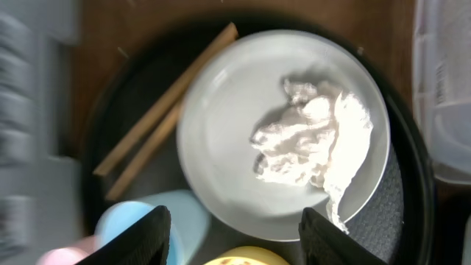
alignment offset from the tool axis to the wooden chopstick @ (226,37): Left 10 millimeters, then up 55 millimeters.
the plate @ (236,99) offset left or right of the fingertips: Right 2 millimeters.
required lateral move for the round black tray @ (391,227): Right.
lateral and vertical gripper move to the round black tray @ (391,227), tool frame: Right 144 millimeters, then down 98 millimeters.
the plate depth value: 270 millimeters.
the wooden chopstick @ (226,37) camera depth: 275 millimeters.
